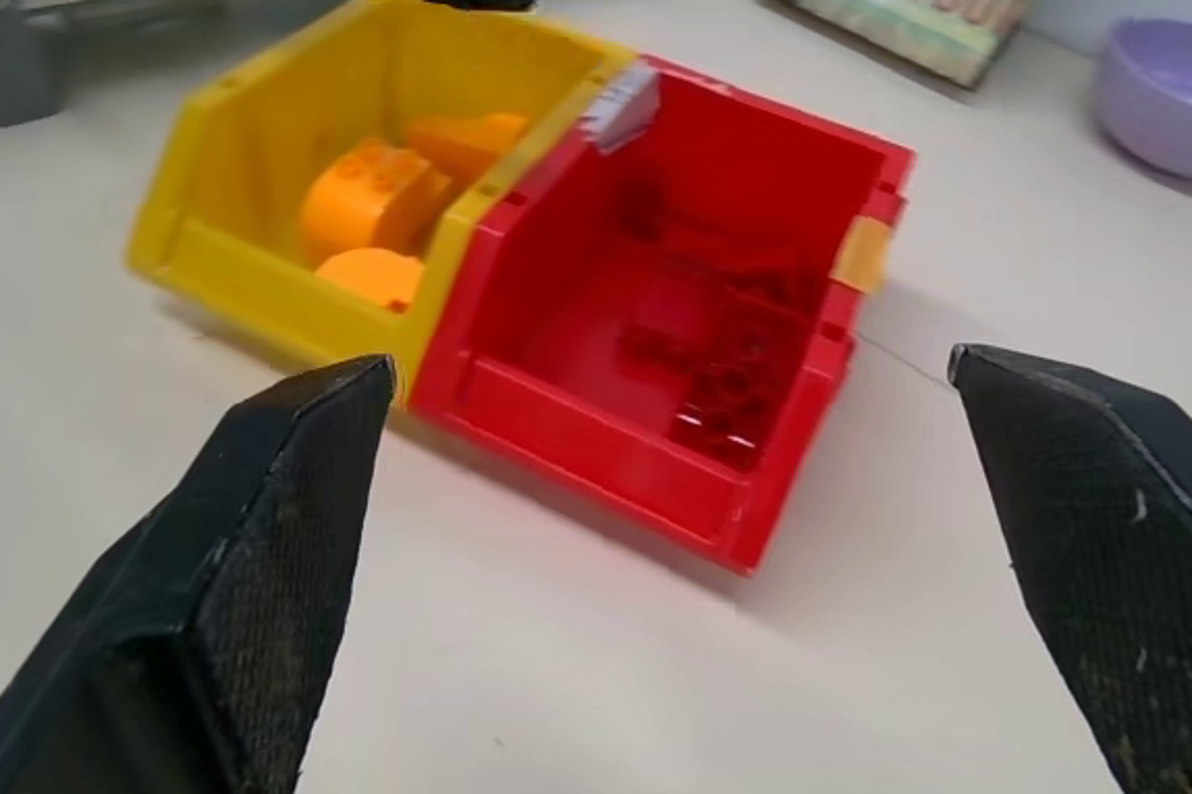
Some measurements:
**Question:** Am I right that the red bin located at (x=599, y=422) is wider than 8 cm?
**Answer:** Yes

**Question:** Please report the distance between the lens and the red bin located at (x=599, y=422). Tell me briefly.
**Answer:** The range from the camera to the red bin located at (x=599, y=422) is 23.7 cm.

